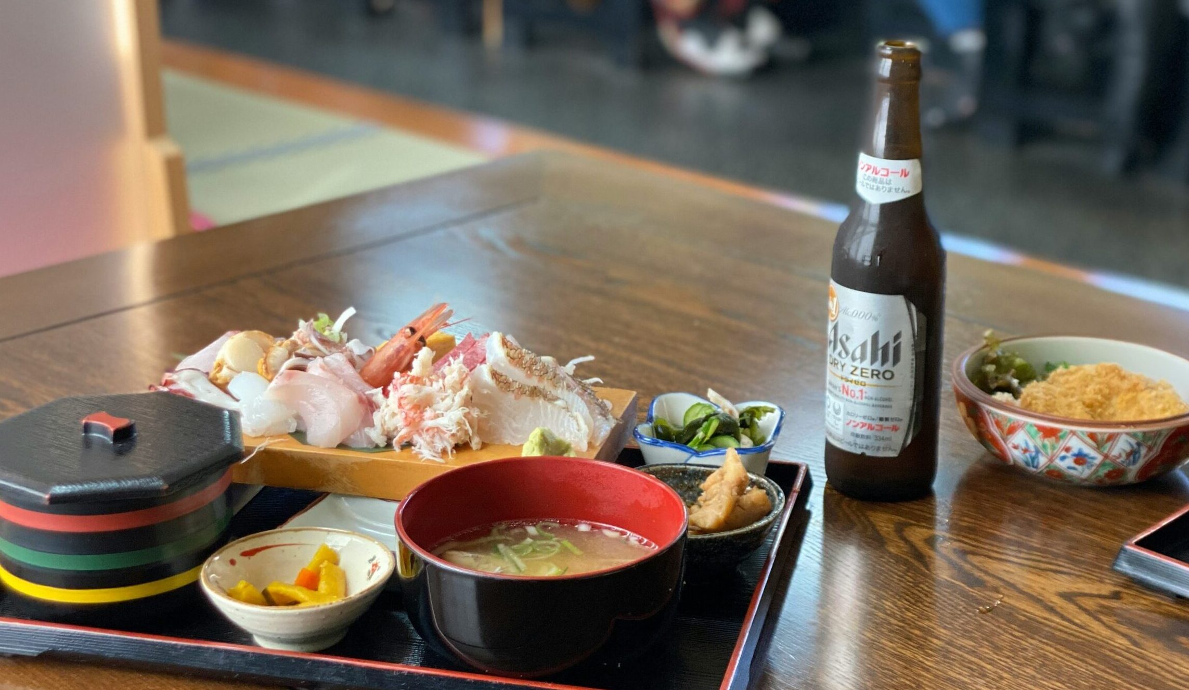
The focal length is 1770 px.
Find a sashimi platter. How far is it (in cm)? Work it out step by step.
Location: (396, 404)
Edges: (157, 389), (635, 410)
Apparent size = sqrt((635 - 157)**2 + (410 - 389)**2) = 478 px
True size ~ 23.7 cm
Depth = focal length * true size / apparent size = 1770 * 23.7 / 478 = 87.8 cm
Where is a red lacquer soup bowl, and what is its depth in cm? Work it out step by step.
Location: (541, 602)
Edges: (398, 571), (682, 562)
Apparent size = sqrt((682 - 398)**2 + (571 - 562)**2) = 284 px
True size ~ 12.0 cm
Depth = focal length * true size / apparent size = 1770 * 12.0 / 284 = 74.8 cm
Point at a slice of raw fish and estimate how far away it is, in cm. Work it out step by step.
Location: (551, 382)
Edges: (488, 339), (614, 426)
Apparent size = sqrt((614 - 488)**2 + (426 - 339)**2) = 153 px
True size ~ 7.6 cm
Depth = focal length * true size / apparent size = 1770 * 7.6 / 153 = 87.9 cm
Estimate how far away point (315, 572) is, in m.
0.781
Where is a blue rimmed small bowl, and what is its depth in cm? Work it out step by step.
Location: (704, 457)
Edges: (632, 432), (775, 438)
Apparent size = sqrt((775 - 632)**2 + (438 - 432)**2) = 143 px
True size ~ 7.3 cm
Depth = focal length * true size / apparent size = 1770 * 7.3 / 143 = 90.4 cm
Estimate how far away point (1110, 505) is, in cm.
90.3
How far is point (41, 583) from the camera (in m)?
0.777
